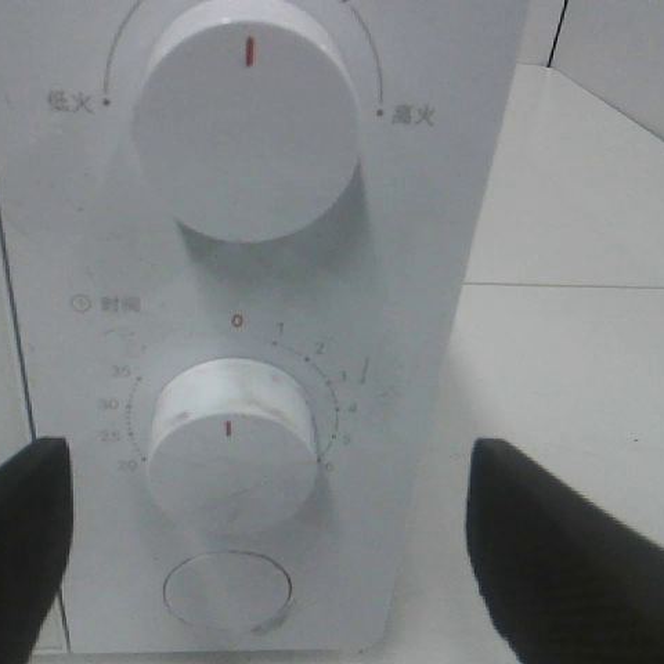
Which vertical adjustment, up or down in the camera picture, aims the jaws straight at the round button located at (246, 114)? Tell me briefly.

In the picture, up.

If we only count the gripper's forward direction, how far is the round button located at (246, 114) from the fingertips? Tell me briefly.

0.01 m more.

